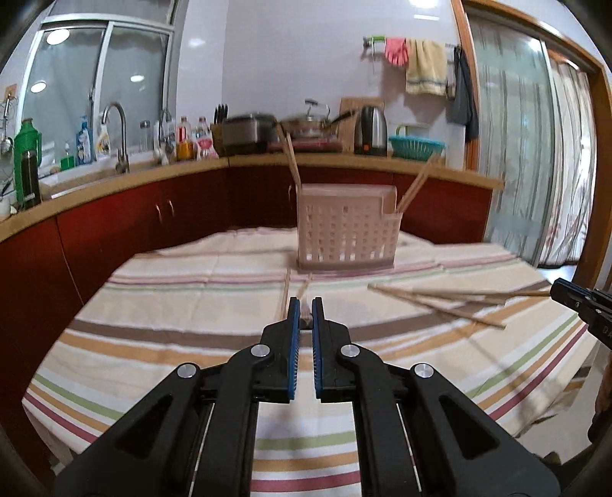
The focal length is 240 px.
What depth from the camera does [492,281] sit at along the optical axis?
36.6 cm

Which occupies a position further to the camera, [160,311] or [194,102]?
[194,102]

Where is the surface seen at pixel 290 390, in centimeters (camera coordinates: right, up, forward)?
(-0.5, -4.2, 6.0)

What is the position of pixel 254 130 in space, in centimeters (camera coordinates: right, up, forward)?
(-25.9, 58.3, 106.0)

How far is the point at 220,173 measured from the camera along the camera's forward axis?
965mm

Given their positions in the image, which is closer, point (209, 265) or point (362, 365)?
point (362, 365)

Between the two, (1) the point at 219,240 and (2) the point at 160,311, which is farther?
(1) the point at 219,240

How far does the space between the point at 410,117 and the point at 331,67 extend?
568 mm

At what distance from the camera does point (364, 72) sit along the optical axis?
3.533 feet

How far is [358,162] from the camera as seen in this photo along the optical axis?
0.771 m

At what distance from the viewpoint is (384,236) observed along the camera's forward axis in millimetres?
399

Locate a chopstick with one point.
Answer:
[285, 298]

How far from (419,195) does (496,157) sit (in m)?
1.036

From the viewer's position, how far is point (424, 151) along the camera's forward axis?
911 millimetres

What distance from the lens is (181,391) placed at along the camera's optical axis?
5.0cm

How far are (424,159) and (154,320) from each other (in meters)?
1.138

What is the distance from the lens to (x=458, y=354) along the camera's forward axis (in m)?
0.225

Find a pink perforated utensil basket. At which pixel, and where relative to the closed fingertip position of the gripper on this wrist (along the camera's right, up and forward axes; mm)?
[346,233], offset (66, 57, 255)

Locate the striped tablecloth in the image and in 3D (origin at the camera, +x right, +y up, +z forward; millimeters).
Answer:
(172, 344), at (-168, -123, 244)

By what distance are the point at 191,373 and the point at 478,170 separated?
173.6 centimetres
